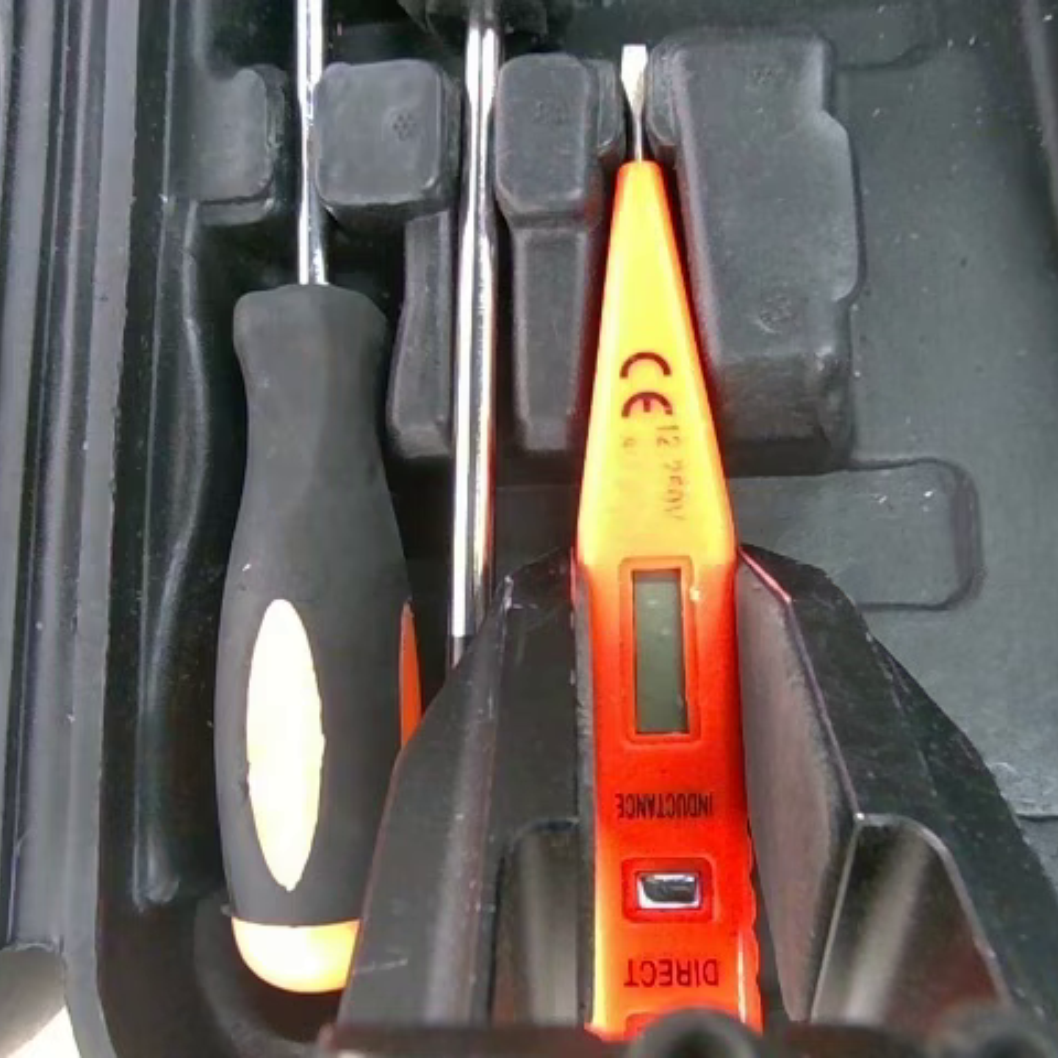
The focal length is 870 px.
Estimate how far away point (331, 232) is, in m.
0.111
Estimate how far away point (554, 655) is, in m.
0.077
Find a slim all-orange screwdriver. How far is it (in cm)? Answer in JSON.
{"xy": [651, 472], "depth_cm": 9.3}
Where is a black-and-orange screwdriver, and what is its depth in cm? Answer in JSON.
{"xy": [309, 706], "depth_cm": 9.4}
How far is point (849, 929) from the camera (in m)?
0.063
